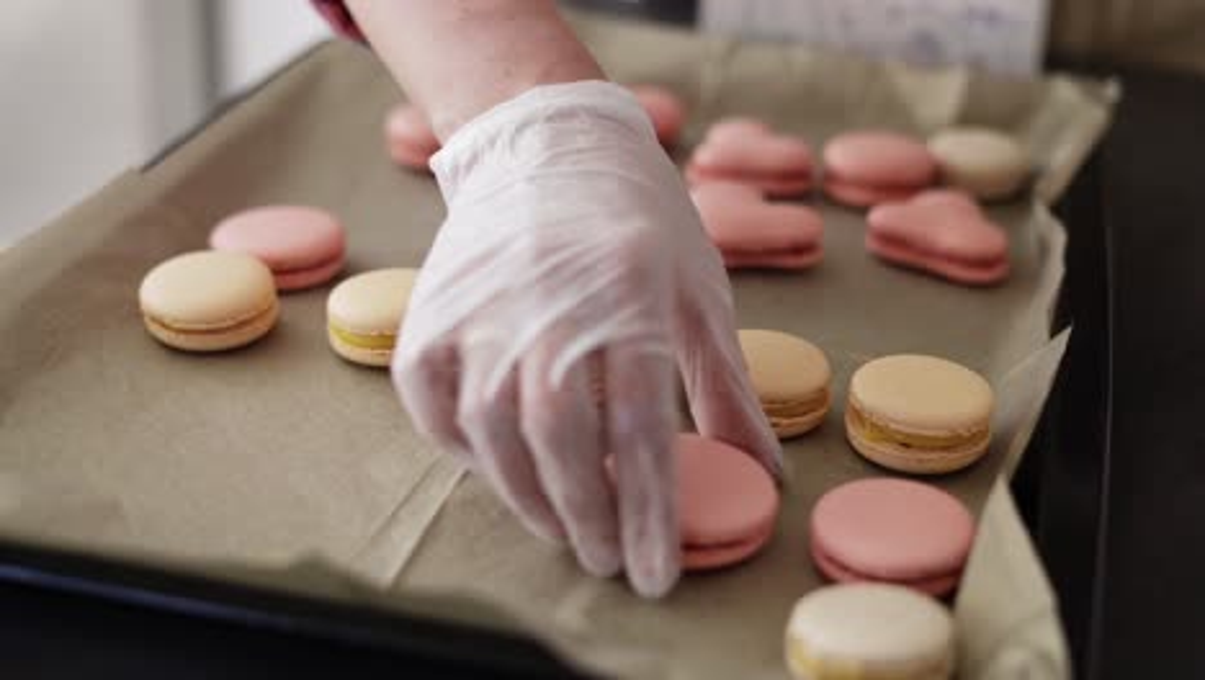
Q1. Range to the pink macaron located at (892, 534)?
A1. 697 millimeters.

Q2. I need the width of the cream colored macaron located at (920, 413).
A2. 46 millimeters.

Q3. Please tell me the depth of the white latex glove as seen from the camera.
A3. 653 millimeters.

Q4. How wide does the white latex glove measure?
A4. 97 millimeters.

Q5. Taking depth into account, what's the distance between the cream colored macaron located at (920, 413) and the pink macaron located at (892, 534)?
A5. 67 millimeters.

